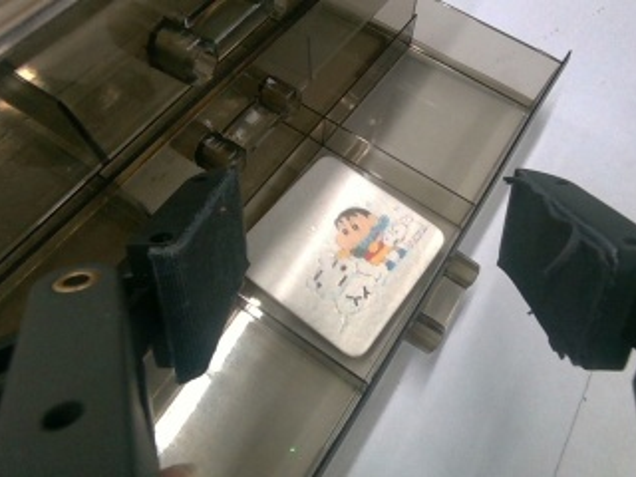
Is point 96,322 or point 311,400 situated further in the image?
point 311,400

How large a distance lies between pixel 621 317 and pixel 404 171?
0.114 metres

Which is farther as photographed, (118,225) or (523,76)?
(523,76)

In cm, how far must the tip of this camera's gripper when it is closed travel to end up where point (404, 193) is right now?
6.8

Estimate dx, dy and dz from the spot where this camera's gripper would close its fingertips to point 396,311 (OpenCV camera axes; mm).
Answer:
(15, 29, 37)

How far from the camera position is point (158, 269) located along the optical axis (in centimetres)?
7.3

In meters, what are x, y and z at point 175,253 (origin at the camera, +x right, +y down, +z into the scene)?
(-0.023, 0.002, 0.072)

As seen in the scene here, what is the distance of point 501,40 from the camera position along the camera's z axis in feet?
0.695

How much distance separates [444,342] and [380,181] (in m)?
0.067

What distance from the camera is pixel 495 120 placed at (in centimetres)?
18.7

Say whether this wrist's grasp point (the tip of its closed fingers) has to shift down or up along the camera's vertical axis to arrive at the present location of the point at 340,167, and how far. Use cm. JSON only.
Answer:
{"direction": "up", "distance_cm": 2.3}

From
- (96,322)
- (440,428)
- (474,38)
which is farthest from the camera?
(474,38)

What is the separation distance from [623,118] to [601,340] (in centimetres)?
16.6

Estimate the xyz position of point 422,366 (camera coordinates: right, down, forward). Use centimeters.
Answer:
(3.5, 4.3, 14.3)

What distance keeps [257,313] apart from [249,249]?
0.022 m

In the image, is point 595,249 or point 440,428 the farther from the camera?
point 440,428

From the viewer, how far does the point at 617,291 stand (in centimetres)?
6.7

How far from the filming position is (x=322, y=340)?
14.4cm

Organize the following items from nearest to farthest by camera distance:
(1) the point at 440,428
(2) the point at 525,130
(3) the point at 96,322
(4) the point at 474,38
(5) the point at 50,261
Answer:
(3) the point at 96,322
(5) the point at 50,261
(1) the point at 440,428
(2) the point at 525,130
(4) the point at 474,38

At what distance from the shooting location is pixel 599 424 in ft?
0.437

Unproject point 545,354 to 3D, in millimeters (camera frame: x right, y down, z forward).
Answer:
(79, 40, 143)

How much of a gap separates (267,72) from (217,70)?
0.069 ft

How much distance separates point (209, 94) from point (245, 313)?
0.241 feet

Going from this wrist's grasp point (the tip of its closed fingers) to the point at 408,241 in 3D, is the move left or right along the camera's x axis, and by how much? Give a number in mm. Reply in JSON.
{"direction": "right", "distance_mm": 21}

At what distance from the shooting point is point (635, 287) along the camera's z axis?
6.7 centimetres

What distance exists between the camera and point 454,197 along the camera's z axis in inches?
6.68

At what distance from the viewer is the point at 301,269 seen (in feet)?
0.491
